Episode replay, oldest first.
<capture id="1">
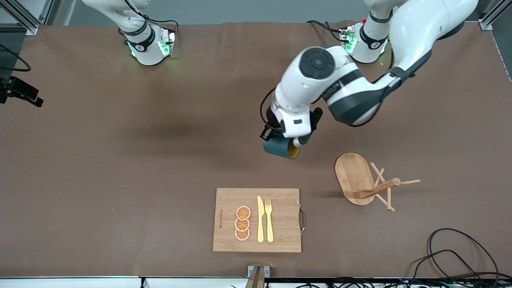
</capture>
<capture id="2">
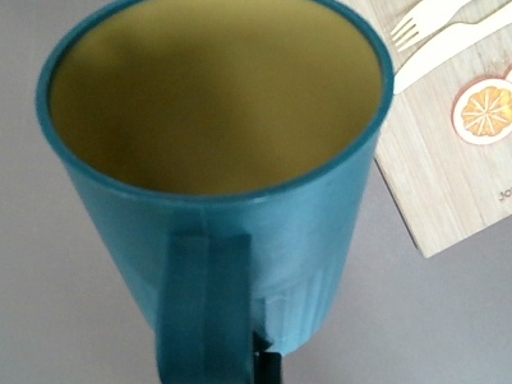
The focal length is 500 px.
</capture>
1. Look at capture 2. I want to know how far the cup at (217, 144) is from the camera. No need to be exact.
17 centimetres.
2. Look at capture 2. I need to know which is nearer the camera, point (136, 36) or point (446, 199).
Point (136, 36).
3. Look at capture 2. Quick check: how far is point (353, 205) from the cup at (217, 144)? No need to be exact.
7 centimetres.
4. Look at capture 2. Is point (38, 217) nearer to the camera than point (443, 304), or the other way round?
Point (38, 217).
